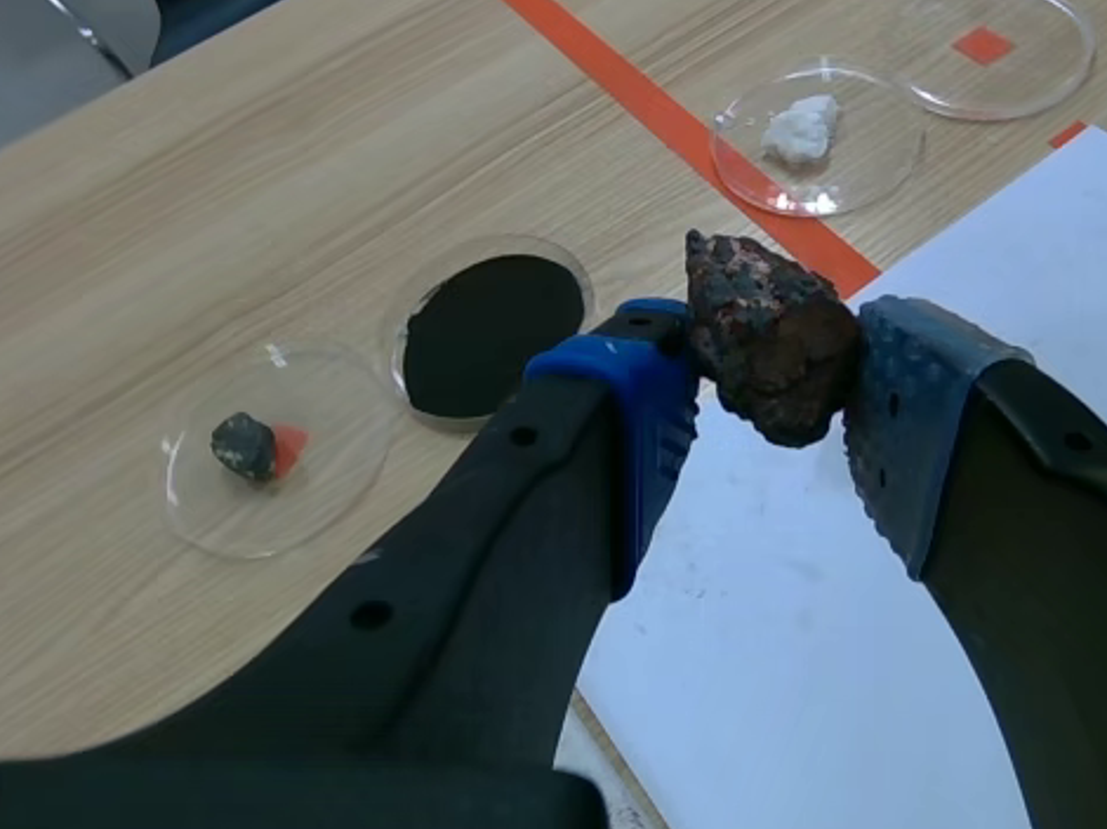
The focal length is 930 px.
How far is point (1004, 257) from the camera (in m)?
0.35
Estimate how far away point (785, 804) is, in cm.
25.6
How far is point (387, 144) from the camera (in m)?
0.45
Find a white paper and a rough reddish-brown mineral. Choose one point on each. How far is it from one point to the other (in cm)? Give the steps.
White paper: at (787, 691), depth ≈ 27.4 cm
Rough reddish-brown mineral: at (771, 326), depth ≈ 13.7 cm
Difference in the image plane ≈ 10.5 cm
Depth difference = 27.4 - 13.7 = 13.7 cm
Total distance = √(difference in the image plane² + depth difference²) = √(10.5² + 13.7²) = 17.3 cm
